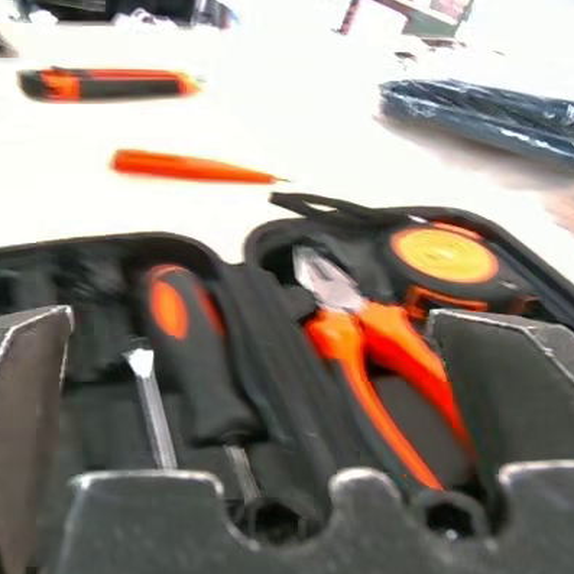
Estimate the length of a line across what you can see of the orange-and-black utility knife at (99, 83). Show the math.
Actual size ≈ 14.5 cm
Endpoints: (20, 83), (198, 83)
Apparent size = 198 - 20 = 178 px
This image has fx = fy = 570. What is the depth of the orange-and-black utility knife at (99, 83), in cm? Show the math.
Distance = focal length · actual size / apparent size = 570 · 14.5 / 178 = 46.4 cm
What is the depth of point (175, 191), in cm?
35.9
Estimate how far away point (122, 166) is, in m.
0.370
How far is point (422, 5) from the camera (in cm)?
90.8
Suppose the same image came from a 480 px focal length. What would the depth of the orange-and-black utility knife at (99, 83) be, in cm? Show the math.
Distance = focal length · actual size / apparent size = 480 · 14.5 / 178 = 39.1 cm
